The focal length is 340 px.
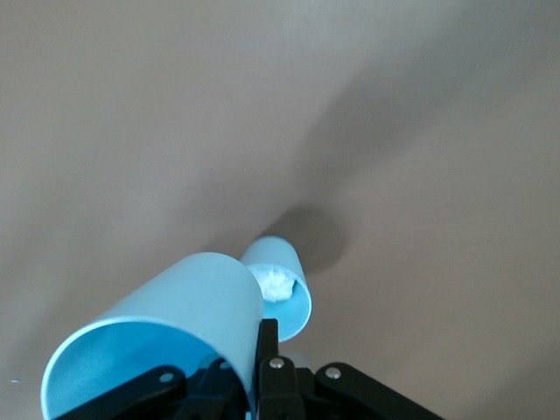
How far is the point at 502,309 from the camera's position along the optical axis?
360mm

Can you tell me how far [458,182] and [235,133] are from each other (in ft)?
0.706

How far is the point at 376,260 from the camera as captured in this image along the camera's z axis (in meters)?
0.348

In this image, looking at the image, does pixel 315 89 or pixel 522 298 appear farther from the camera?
pixel 522 298

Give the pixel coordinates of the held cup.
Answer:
[167,328]

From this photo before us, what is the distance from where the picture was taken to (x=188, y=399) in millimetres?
92

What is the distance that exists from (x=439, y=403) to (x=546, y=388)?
12.0cm

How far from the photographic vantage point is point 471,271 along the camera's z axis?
348 millimetres

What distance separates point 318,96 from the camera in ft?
0.983

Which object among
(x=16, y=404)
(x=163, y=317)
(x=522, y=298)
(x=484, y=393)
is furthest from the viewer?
(x=16, y=404)

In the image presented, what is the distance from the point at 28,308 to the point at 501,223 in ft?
1.703

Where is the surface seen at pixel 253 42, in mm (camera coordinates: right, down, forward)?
(-25, -144, 288)

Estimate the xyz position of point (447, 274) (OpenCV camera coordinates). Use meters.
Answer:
(0.172, 0.065, 0.350)

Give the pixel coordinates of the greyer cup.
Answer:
[282,293]

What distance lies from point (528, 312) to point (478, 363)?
8.1 centimetres

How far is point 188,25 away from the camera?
28.5 cm

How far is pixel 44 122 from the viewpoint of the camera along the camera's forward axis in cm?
31.5

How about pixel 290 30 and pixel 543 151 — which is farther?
pixel 543 151

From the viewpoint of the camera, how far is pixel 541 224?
329mm
